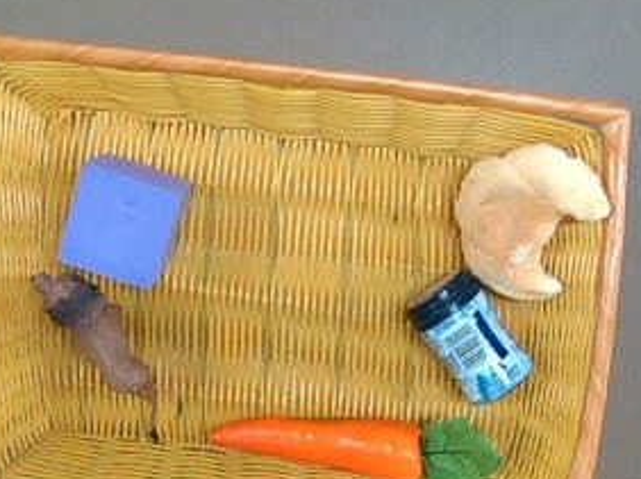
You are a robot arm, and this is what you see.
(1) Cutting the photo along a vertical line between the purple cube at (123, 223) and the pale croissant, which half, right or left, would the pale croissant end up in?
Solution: Right
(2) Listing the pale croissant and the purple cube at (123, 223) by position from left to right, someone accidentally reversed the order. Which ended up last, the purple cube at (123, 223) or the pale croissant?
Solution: The purple cube
